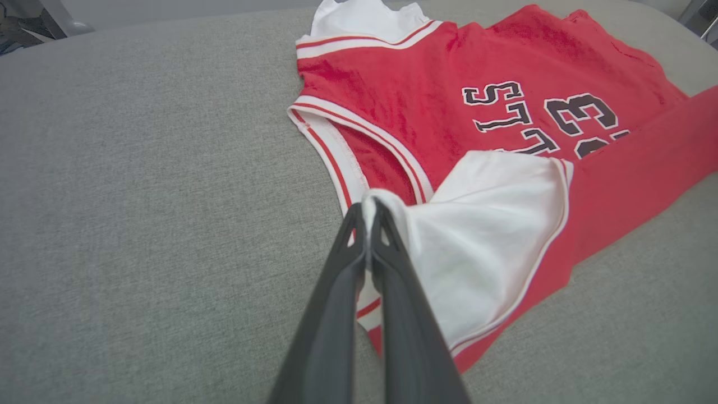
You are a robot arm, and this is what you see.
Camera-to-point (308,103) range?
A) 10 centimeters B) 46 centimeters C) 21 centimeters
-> C
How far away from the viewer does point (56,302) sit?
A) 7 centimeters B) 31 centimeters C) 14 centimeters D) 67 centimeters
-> C
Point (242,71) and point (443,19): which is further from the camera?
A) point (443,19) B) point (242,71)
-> A
